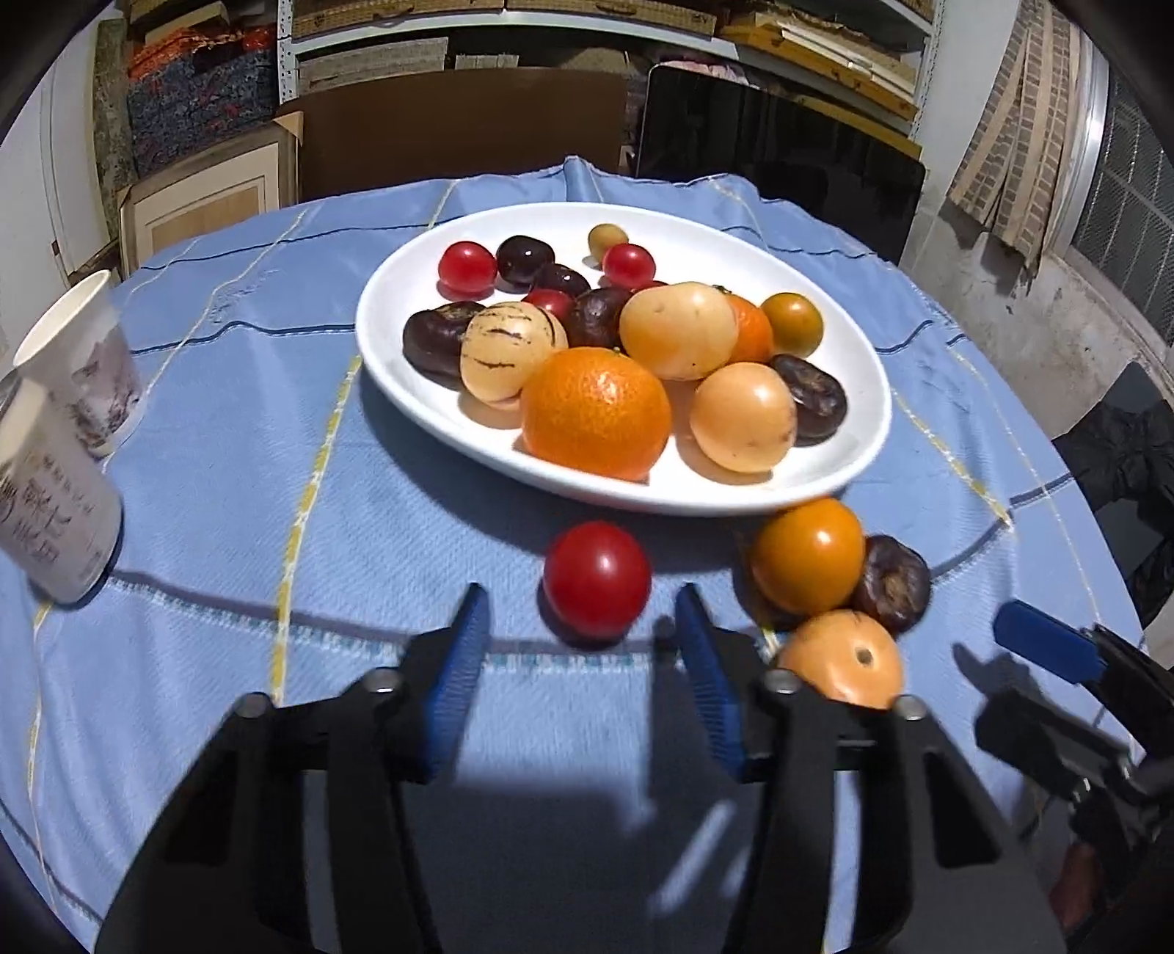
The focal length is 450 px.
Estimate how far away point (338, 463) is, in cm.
15.7
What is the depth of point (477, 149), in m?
0.872
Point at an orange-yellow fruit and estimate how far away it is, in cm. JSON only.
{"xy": [808, 555], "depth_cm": 11.9}
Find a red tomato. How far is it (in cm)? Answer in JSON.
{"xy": [596, 578], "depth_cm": 11.3}
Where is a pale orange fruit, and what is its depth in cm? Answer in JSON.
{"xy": [844, 657], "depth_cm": 10.2}
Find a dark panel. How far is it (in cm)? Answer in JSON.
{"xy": [778, 169], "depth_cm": 167.6}
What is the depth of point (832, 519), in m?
0.122
